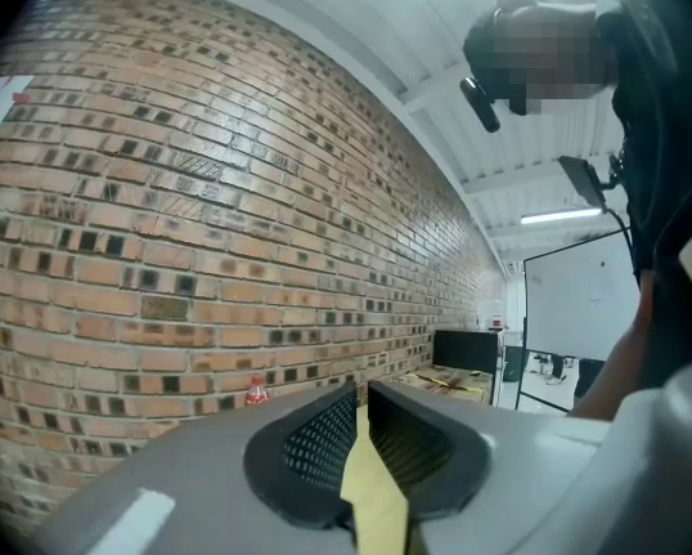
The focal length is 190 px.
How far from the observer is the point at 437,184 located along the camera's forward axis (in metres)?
1.406

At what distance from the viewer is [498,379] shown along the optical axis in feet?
2.869

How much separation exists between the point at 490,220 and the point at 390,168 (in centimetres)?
303.2

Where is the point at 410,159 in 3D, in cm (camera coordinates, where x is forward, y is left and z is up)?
(112.9, -40.7, 78.4)

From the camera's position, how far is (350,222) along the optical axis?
731mm

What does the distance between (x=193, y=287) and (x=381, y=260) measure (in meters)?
0.676

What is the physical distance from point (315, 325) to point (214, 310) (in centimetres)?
29.2

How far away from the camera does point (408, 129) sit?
1.170 m

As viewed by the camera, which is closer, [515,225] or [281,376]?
[281,376]

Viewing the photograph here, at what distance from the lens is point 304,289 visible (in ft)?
1.914

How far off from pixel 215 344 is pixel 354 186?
28.40 inches

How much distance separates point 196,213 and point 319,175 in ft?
1.355

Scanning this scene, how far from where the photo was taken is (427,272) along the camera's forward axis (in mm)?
1128

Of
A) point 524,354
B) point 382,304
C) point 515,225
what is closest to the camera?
point 382,304

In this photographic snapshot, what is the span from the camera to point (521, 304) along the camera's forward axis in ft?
9.372

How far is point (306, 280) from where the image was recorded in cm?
59.1

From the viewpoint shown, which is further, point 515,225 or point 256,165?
point 515,225

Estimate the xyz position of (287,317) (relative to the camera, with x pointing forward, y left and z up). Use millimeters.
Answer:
(540, 168, -112)

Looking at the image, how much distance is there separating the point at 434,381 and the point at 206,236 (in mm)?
1018

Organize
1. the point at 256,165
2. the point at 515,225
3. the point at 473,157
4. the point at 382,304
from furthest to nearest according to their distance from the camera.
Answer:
the point at 515,225, the point at 473,157, the point at 382,304, the point at 256,165

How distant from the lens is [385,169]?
0.918 m

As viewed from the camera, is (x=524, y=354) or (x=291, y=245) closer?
(x=291, y=245)

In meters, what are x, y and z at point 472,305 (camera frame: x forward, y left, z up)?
(1.837, -1.376, -0.298)
